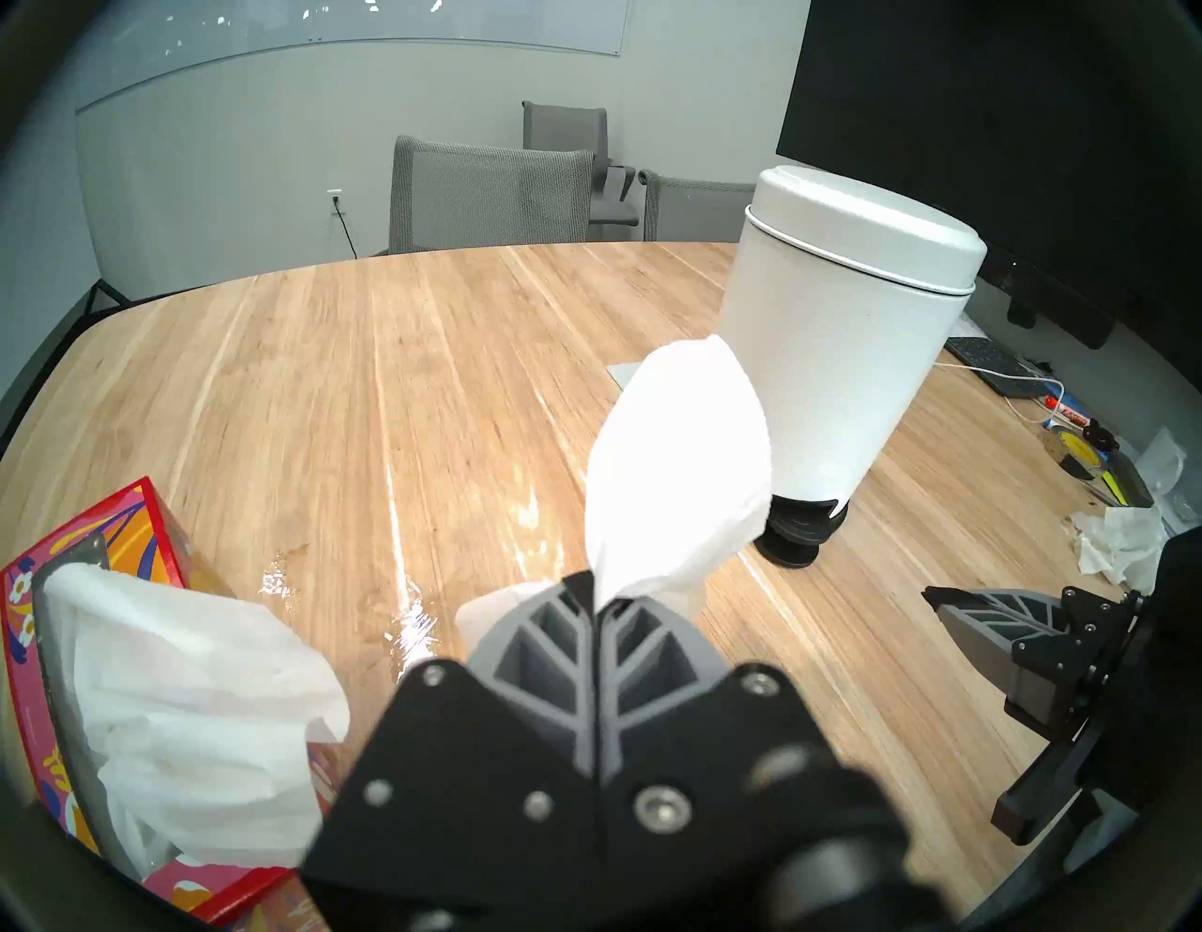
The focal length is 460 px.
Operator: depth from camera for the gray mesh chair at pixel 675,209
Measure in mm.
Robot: 1081mm
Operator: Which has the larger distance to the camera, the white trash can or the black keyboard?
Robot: the black keyboard
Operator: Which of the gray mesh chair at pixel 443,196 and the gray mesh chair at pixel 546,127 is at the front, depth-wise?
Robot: the gray mesh chair at pixel 443,196
